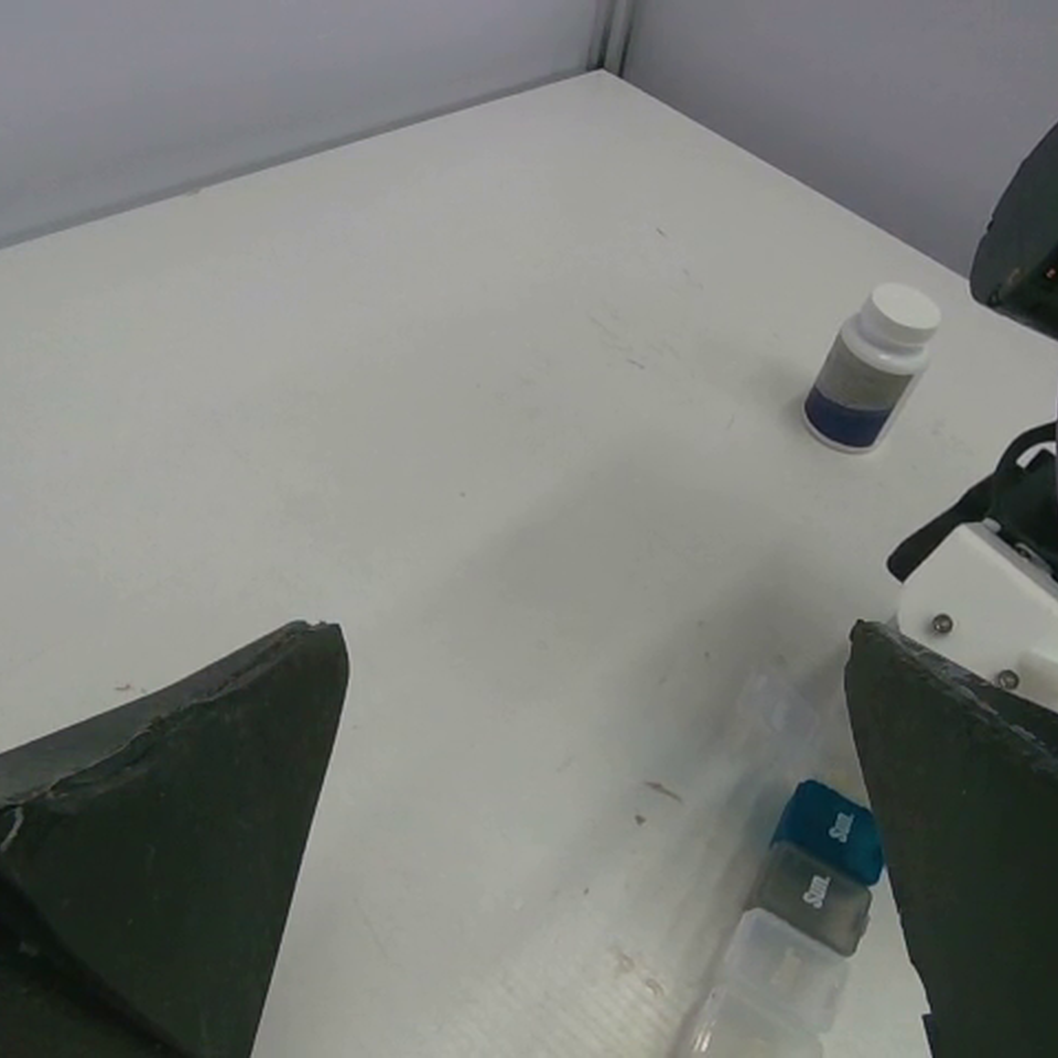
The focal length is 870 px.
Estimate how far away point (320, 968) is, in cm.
28.6
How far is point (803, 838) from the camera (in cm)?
32.2
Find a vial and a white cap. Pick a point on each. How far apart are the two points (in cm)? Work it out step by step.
Vial: pixel (880, 353), depth ≈ 44.9 cm
White cap: pixel (900, 314), depth ≈ 44.1 cm
Difference in the image plane ≈ 2.0 cm
Depth difference = 44.9 − 44.1 = 0.8 cm
Distance = √(difference in the image plane² + depth difference²) = √(2.0² + 0.8²) = 2.2 cm
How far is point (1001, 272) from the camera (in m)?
0.217
